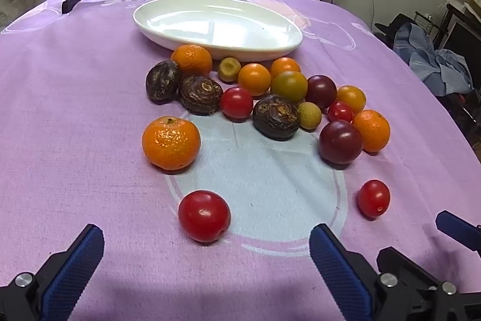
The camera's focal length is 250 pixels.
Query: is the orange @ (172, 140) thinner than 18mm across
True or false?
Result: False
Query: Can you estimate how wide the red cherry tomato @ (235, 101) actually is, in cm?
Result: Close to 3.0cm.
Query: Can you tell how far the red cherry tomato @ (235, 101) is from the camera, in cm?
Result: Maybe 22.0cm.
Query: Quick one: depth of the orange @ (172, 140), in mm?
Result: Depth: 171mm.
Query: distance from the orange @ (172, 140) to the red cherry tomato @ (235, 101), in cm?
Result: I'd say 7.9cm.
